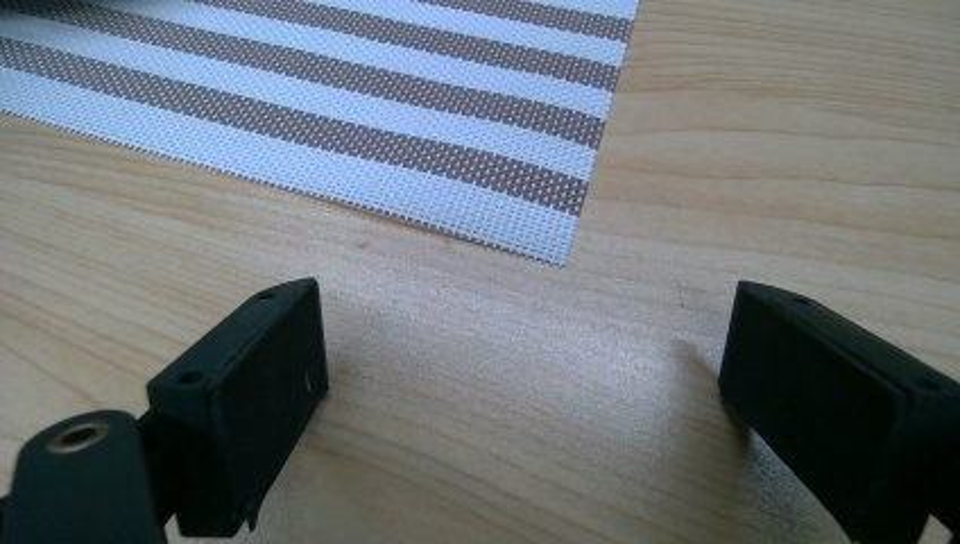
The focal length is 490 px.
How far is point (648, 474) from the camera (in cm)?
9.2
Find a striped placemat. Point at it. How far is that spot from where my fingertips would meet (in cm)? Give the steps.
Where the fingertips would meet: pixel (518, 300), depth ≈ 11.2 cm
Striped placemat: pixel (410, 107), depth ≈ 13.8 cm
Forward = object depth - fingertip depth = 13.8 - 11.2 = 2.6 cm
Right of the fingertips ≈ -2.8 cm
Down from the fingertips ≈ -5.2 cm
Straight-line distance = sqrt(forward^2 + right^2 + down^2) = sqrt(2.6^2 + (-2.8)^2 + (-5.2)^2) = 6.5 cm
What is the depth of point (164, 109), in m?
0.137
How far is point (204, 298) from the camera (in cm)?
11.0
